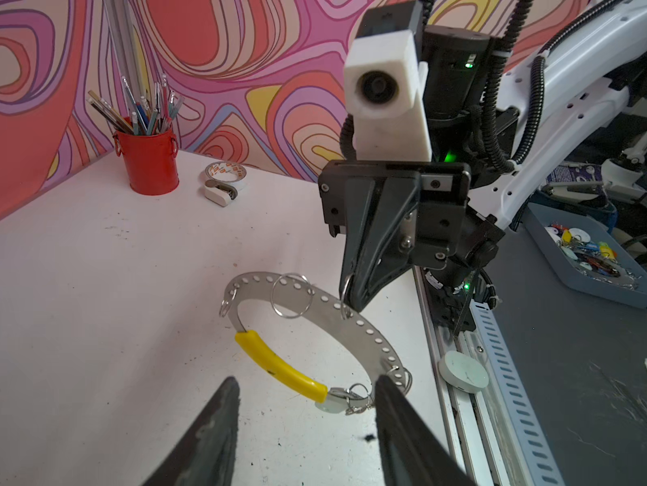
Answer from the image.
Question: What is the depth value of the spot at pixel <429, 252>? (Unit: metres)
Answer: 0.205 metres

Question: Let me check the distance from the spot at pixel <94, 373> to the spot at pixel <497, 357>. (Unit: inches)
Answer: 21.6 inches

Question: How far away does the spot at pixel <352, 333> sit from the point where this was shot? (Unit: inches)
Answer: 6.2 inches

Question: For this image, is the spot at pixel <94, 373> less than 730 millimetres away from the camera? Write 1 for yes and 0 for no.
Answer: 1

